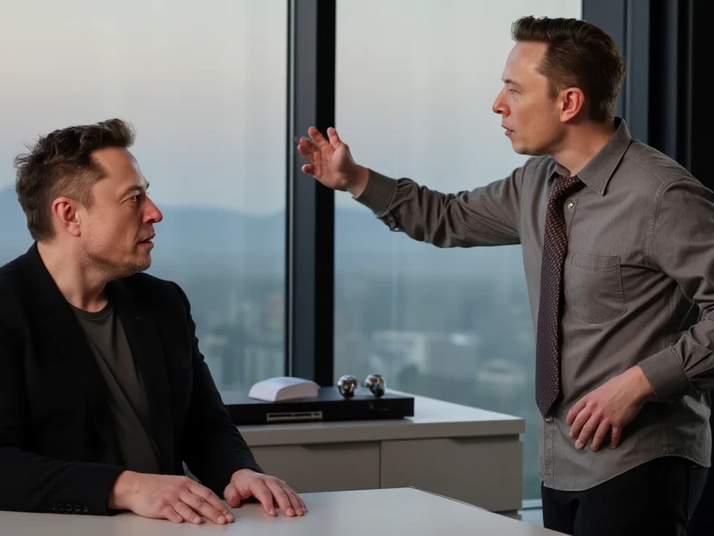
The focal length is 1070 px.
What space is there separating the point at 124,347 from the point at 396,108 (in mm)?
1700

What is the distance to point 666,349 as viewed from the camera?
2.02m

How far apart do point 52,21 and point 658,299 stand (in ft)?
6.37

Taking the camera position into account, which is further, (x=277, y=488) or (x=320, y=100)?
(x=320, y=100)

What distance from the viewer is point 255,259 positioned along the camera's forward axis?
343cm

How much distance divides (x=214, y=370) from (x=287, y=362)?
25cm

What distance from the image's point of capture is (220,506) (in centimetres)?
171

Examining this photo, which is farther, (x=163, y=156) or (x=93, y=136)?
(x=163, y=156)

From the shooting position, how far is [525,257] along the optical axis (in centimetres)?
235

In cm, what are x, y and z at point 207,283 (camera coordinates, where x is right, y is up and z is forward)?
(-47, -5, 337)

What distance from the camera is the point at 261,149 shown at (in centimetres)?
343

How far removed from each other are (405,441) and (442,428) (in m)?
0.11

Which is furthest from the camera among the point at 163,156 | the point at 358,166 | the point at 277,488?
the point at 163,156

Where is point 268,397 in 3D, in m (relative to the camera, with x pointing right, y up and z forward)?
(-0.24, -0.35, 2.91)

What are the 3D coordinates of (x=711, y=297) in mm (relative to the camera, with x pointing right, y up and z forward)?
(660, -55, 2006)

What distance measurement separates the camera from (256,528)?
5.46ft

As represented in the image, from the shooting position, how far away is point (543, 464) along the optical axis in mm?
2226

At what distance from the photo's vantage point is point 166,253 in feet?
10.8

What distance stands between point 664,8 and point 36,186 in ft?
7.90

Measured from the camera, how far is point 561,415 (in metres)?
2.19

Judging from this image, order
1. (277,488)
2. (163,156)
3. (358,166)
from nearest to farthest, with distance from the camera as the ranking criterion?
(277,488), (358,166), (163,156)

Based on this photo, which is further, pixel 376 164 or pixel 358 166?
pixel 376 164

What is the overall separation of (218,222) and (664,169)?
163 centimetres
